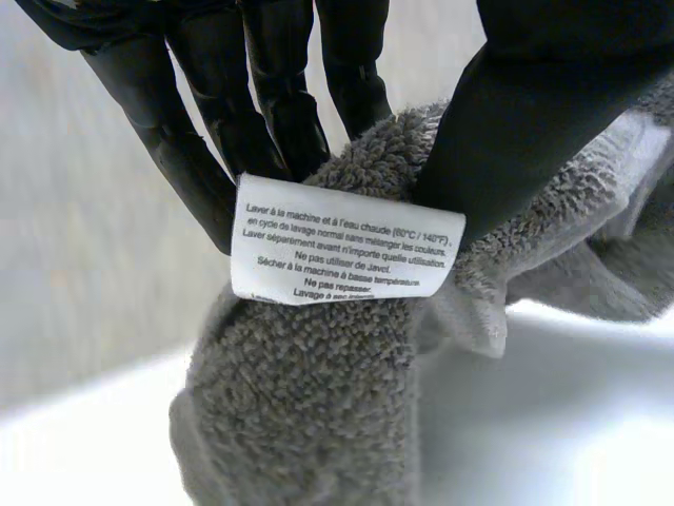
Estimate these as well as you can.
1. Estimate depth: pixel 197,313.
About 58.4 centimetres.
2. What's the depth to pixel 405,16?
About 68.1 centimetres.
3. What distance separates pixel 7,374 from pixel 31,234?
About 17.6 centimetres.
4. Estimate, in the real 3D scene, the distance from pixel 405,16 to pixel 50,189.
About 59.2 centimetres.
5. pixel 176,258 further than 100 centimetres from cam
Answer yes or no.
No.
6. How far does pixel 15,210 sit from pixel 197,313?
About 25.3 centimetres.
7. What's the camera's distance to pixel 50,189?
About 51.1 centimetres.
